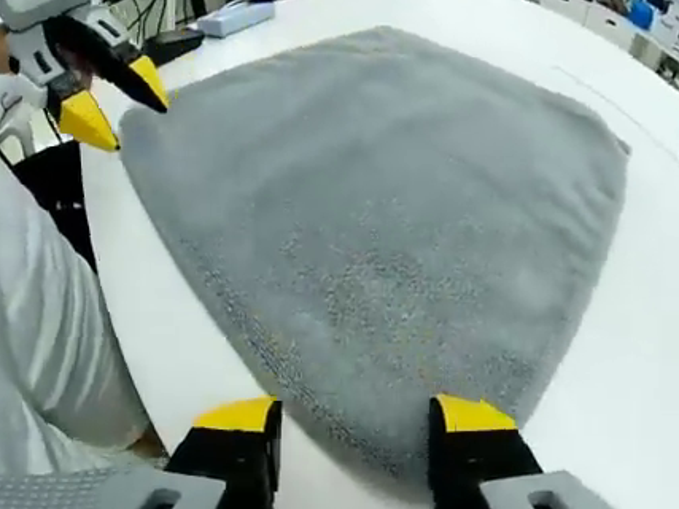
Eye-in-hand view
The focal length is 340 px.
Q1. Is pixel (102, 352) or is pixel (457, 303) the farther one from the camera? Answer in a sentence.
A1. Of pixel (102, 352) and pixel (457, 303), the camera is farther from pixel (102, 352).

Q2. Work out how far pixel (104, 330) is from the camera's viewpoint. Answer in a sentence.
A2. The range from the camera to pixel (104, 330) is 23.8 cm.

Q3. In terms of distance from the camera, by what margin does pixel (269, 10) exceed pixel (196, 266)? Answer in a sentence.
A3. The camera's distance to pixel (269, 10) is greater than its distance to pixel (196, 266) by 23.5 cm.

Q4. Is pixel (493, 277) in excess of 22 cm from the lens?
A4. no

